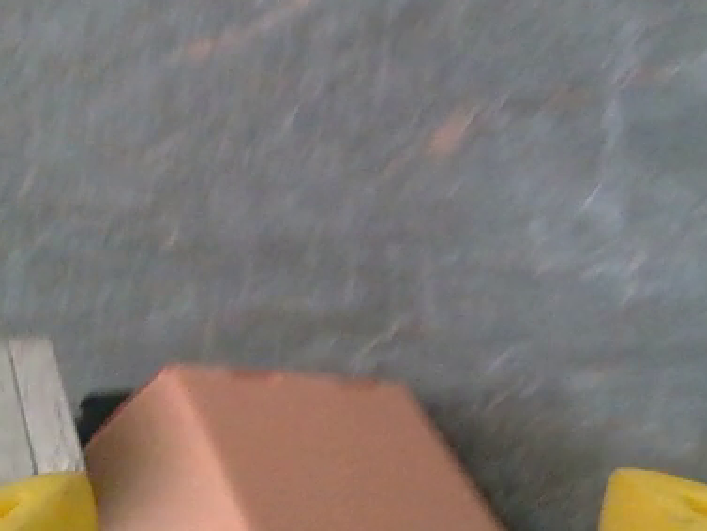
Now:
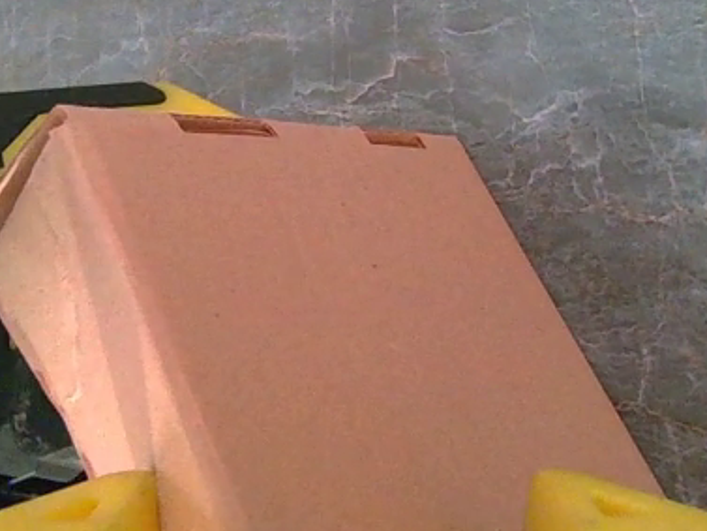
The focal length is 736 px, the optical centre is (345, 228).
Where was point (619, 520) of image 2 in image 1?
on the gripper
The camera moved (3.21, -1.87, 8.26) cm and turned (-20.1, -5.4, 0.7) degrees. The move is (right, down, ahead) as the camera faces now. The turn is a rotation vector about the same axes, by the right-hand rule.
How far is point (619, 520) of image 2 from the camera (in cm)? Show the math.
Same point in image 1: it moves with the camera, so can't triangulate
Depth by eye ≈ 7.5 cm
